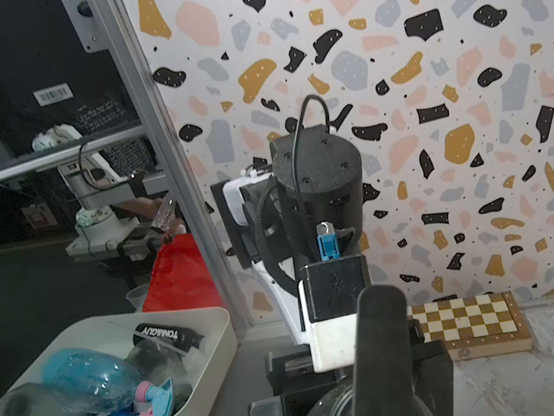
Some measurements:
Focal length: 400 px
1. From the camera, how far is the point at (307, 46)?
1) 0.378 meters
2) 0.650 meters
2)
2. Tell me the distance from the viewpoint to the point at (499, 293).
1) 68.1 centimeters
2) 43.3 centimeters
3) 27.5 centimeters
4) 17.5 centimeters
1)
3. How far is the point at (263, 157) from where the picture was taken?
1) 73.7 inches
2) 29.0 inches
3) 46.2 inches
2)
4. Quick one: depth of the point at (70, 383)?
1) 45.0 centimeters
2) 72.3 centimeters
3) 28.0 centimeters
2)
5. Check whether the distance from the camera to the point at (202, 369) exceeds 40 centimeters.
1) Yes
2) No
1)
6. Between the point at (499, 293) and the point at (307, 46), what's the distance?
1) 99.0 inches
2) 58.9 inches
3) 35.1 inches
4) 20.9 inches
4)
